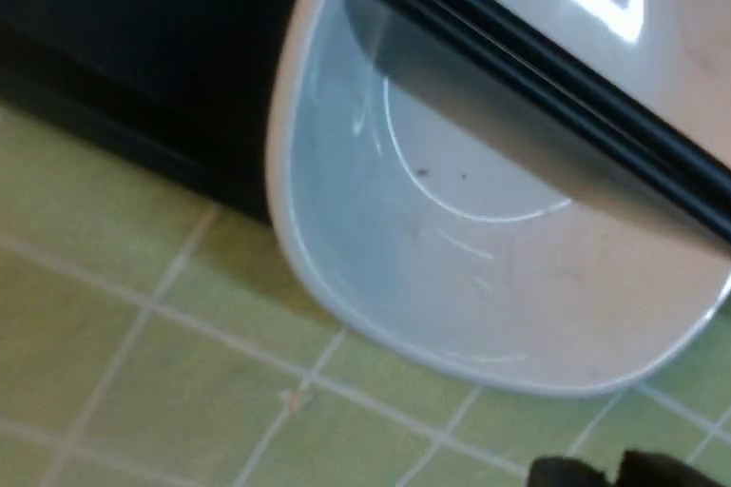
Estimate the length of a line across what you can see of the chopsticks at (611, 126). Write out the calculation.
Actual size ~ 1.2 cm
Edges: (597, 147), (631, 98)
Size in the image = sqrt((631 - 597)**2 + (147 - 98)**2) = 60 px
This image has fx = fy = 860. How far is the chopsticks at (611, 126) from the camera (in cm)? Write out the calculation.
Distance = focal length * actual size / size in the image = 860 * 1.2 / 60 = 17.2 cm
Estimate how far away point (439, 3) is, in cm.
16.7
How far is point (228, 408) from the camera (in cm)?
21.2
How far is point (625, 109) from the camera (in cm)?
18.8
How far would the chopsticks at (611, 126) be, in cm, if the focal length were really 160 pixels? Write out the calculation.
Distance = focal length * actual size / size in the image = 160 * 1.2 / 60 = 3.2 cm
